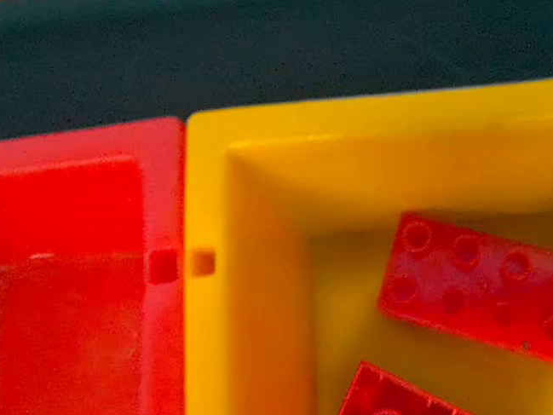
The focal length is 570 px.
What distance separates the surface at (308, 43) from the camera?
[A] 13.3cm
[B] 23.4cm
[B]
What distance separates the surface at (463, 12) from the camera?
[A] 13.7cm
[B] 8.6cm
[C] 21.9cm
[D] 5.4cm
[C]
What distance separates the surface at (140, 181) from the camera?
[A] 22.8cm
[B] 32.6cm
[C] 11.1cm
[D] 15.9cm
[D]
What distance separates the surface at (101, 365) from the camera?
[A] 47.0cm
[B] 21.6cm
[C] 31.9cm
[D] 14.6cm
[B]
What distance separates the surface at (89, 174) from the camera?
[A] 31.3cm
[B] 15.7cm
[B]
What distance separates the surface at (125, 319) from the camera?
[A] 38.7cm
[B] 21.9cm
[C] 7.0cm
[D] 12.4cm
[B]
